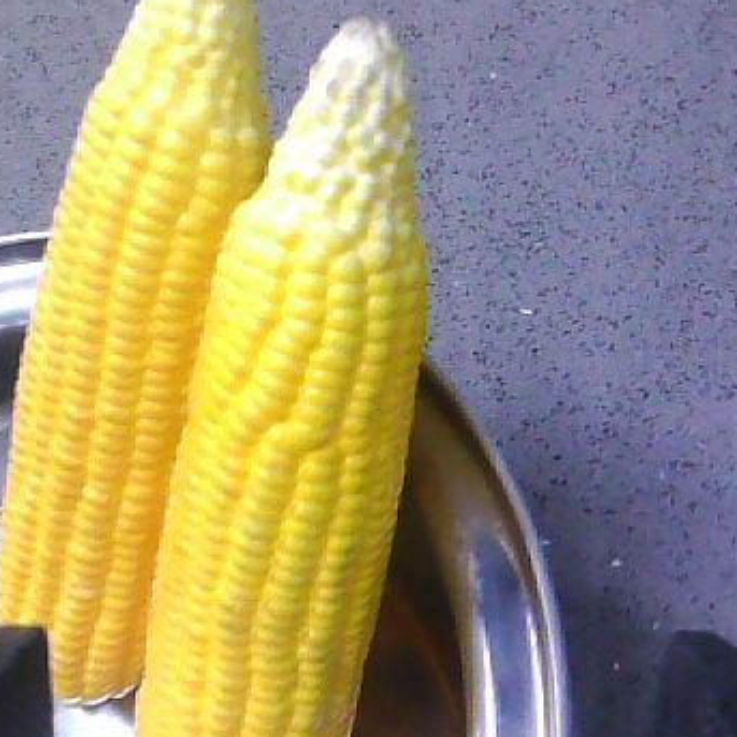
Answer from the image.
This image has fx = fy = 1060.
<question>Sideways move to line up with the corn at (284, 495), please. [meters]</question>
<answer>left by 0.014 metres</answer>
<question>Along the approach vector, what's the offset from the TCP to the corn at (284, 495)? [meters]</question>
<answer>0.078 metres</answer>
